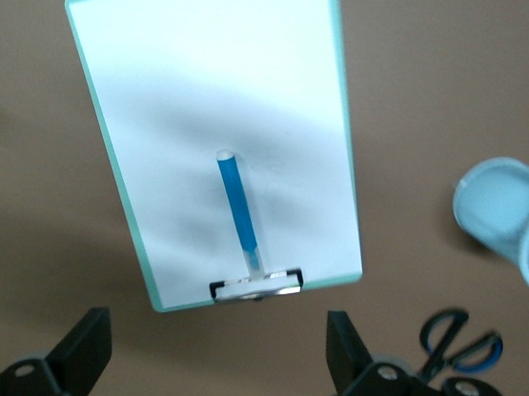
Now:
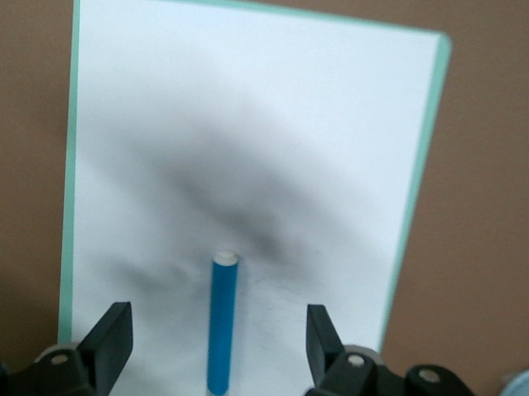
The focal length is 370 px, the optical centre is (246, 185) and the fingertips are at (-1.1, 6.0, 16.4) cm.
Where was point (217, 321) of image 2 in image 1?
[234, 199]
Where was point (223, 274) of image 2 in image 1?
[226, 166]
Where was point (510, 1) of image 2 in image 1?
out of view
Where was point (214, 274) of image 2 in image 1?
[221, 168]
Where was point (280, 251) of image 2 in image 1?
[261, 141]
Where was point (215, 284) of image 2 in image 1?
[224, 175]
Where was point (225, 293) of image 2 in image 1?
[232, 179]
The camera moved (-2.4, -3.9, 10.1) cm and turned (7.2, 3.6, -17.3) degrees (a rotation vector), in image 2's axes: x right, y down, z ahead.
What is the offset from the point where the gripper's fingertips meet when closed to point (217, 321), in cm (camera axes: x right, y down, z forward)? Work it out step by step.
Same point in image 1: (234, 199)
Lens distortion: small
With the camera's turn undone = (234, 199) rotated by (-7.2, -3.6, 17.3) degrees = (200, 238)
Parallax in y = 238 - 321 = -83 px
Pixels from centre = 238 - 185 = 53 px
Depth = (focal length * move down - pixels from centre * move ahead) / parallax = (370 * (-3.9) - 53 * 10.1) / (-83) = (-1443 - 535.3) / (-83) = -1978.3 / (-83) = 23.8 cm
Right of the camera = (x - centre x) * depth / focal length = (217 - 246) * 23.8 / 370 = -1.9 cm
Down from the camera = (y - centre y) * depth / focal length = (321 - 185) * 23.8 / 370 = 8.7 cm
Offset = (right, down, depth) - fingertips = (-1.9, 8.7, 23.8) - (-1.1, 6.0, 16.4) = (-0.8, 2.7, 7.4) cm
Between the fingers? no
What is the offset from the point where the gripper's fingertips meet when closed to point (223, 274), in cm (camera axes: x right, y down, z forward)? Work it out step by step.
Same point in image 1: (226, 166)
Lens distortion: small
With the camera's turn undone = (226, 166) rotated by (-7.2, -3.6, 17.3) degrees = (202, 203)
Parallax in y = 203 - 274 = -71 px
Pixels from centre = 203 - 185 = 18 px
Depth = (focal length * move down - pixels from centre * move ahead) / parallax = (370 * (-3.9) - 18 * 10.1) / (-71) = (-1443 - 181.8) / (-71) = -1624.8 / (-71) = 22.9 cm
Right of the camera = (x - centre x) * depth / focal length = (223 - 246) * 22.9 / 370 = -1.4 cm
Down from the camera = (y - centre y) * depth / focal length = (274 - 185) * 22.9 / 370 = 5.5 cm
Offset = (right, down, depth) - fingertips = (-1.4, 5.5, 22.9) - (-1.1, 6.0, 16.4) = (-0.3, -0.5, 6.5) cm
Between the fingers? no
